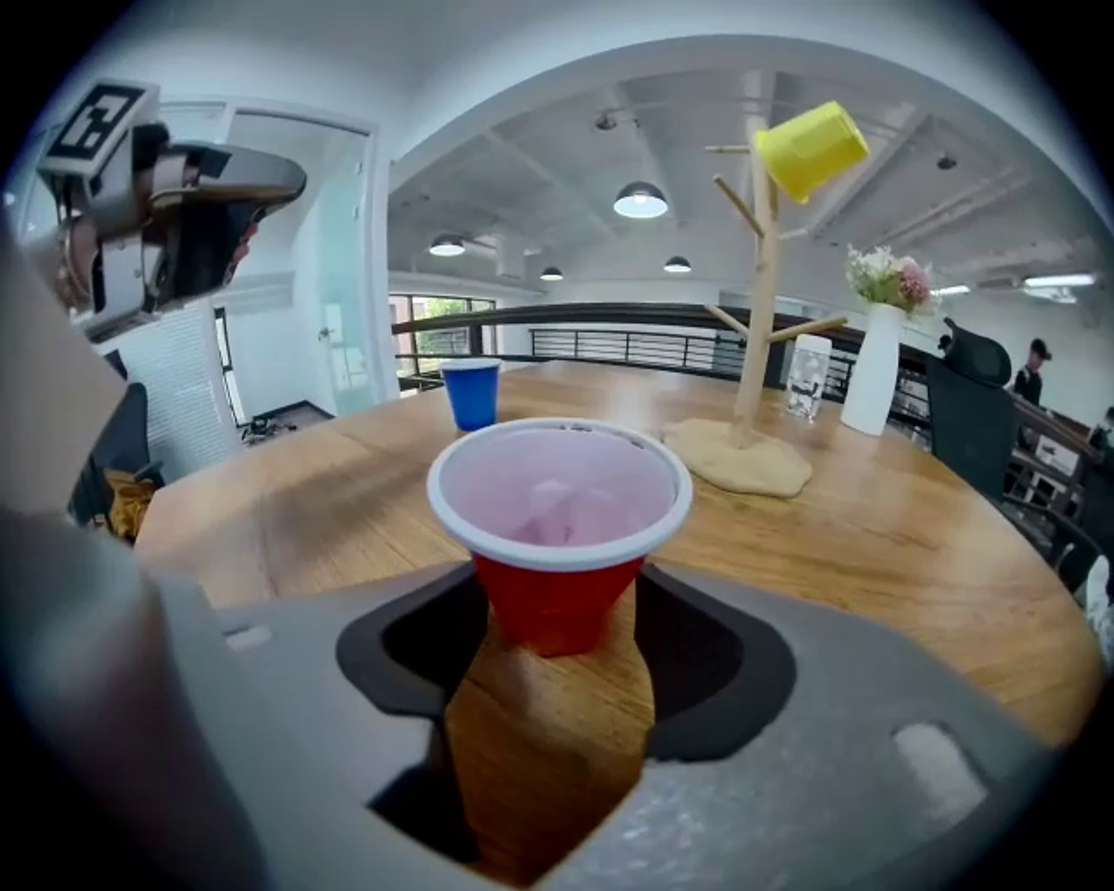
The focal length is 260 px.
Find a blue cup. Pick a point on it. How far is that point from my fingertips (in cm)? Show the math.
Where the fingertips would meet: at (540, 557), depth ≈ 10.7 cm
Blue cup: at (470, 378), depth ≈ 26.1 cm
Ahead = object depth - fingertip depth = 26.1 - 10.7 = 15.4 cm
Right of the fingertips ≈ -8.2 cm
Down from the fingertips ≈ -11.1 cm
Straight-line distance = √(ahead² + right² + down²) = √(15.4² + (-8.2)² + (-11.1)²) = 20.7 cm
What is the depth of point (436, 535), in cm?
14.3
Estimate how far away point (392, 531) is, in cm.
14.1
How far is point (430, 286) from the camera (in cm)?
441.5
